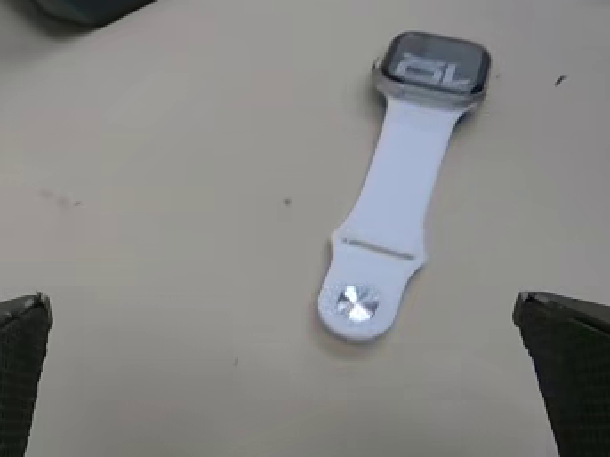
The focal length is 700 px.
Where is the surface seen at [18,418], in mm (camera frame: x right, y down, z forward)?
(-37, 24, 85)

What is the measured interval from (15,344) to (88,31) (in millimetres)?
211

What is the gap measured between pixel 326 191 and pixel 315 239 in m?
0.02

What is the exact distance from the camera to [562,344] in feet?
0.31

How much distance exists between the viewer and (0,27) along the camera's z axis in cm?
27.1

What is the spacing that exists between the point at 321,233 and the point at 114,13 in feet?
0.44

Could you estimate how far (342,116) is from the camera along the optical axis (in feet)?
0.77

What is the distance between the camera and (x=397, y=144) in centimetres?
22.1

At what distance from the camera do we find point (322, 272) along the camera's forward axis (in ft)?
0.63

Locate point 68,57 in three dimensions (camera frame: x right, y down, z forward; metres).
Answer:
(-0.089, -0.064, 0.257)

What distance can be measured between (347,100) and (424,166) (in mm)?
40

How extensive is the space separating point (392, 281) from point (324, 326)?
2.2cm

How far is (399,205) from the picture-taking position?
0.676ft

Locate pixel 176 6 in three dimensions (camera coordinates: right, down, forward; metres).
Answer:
(-0.052, -0.089, 0.280)

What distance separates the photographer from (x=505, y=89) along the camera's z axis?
24.2 cm

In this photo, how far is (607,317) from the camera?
8.9cm

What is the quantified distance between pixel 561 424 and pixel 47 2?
0.817 ft

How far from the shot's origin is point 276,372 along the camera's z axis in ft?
0.55
